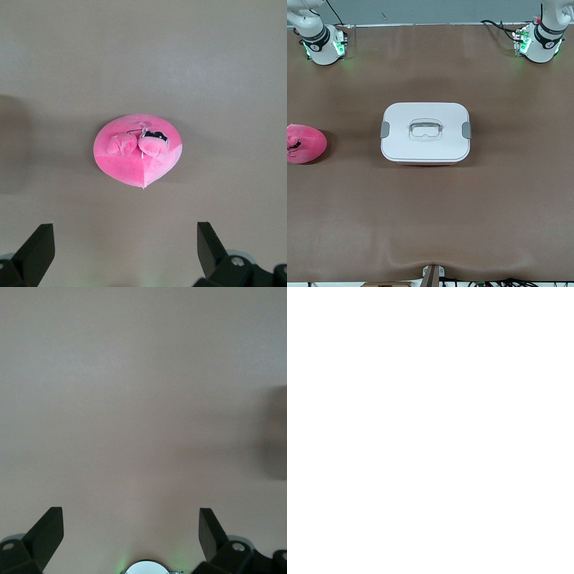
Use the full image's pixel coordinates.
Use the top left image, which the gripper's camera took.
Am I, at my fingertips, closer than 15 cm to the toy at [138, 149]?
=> No.
